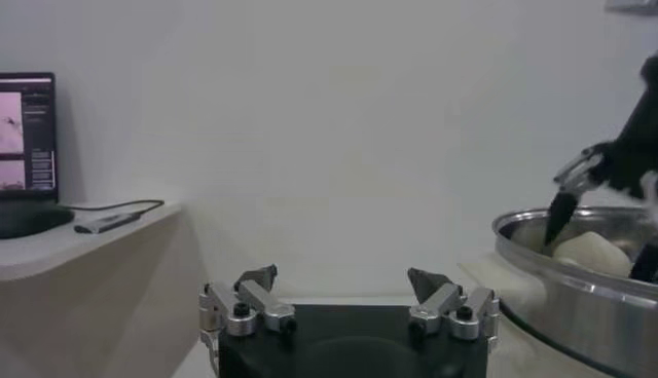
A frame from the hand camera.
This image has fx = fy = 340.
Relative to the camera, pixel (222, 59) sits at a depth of 63.8 cm.
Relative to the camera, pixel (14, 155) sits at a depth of 64.6 cm.
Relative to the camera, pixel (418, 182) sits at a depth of 65.2 cm.
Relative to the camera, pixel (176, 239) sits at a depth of 69.1 cm.
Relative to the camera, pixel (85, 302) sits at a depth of 72.3 cm.
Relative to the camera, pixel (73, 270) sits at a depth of 71.2 cm.
